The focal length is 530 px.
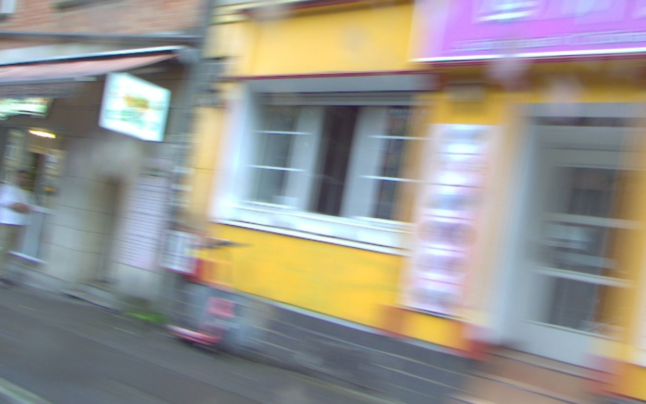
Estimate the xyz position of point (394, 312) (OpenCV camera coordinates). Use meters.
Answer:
(0.67, 1.00, 4.85)

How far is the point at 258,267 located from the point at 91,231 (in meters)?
3.86

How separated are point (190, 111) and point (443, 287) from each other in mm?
4172

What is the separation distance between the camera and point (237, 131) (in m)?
6.78

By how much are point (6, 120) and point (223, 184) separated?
20.0ft

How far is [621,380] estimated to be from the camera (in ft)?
11.8

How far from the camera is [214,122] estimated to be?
6.94 metres

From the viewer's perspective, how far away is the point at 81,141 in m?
8.90

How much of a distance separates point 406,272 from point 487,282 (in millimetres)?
771

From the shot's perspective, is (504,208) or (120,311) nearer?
(504,208)

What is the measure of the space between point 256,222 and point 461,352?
9.90 feet

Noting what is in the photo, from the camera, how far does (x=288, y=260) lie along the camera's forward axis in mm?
5861

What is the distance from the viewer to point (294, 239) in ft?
19.6

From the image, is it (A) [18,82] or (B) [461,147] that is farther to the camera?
(A) [18,82]

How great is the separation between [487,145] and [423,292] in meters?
1.39

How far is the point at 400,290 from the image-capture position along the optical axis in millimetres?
4857

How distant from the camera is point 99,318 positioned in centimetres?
760

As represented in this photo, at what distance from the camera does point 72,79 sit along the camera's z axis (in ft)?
24.6

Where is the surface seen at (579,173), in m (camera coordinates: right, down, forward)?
(2.66, -0.29, 5.30)

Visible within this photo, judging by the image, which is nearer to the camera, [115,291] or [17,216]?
[115,291]

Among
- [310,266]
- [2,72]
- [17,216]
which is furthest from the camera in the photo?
[2,72]

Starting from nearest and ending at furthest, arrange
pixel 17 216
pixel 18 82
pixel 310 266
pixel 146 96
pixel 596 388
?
pixel 596 388 → pixel 310 266 → pixel 146 96 → pixel 18 82 → pixel 17 216

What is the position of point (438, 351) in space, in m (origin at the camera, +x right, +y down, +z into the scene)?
(1.04, 1.28, 4.56)
